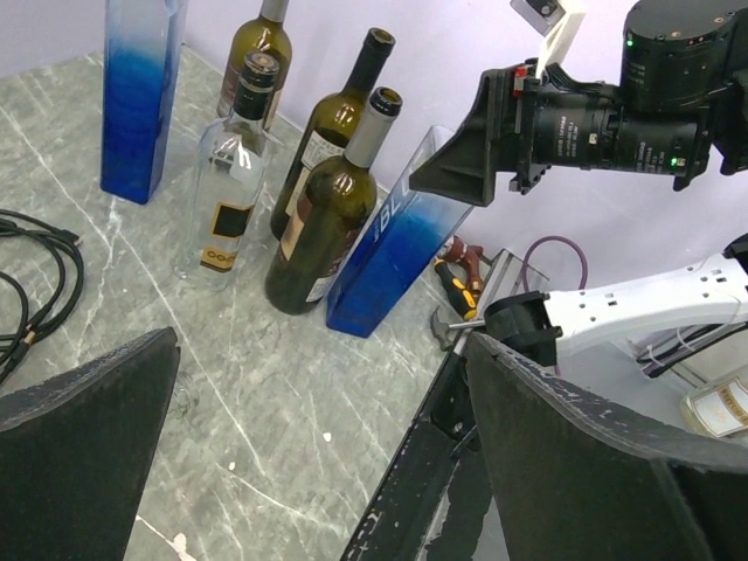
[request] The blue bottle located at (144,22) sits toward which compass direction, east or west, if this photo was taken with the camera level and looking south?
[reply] East.
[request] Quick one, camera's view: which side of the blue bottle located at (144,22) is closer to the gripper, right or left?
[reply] Right.
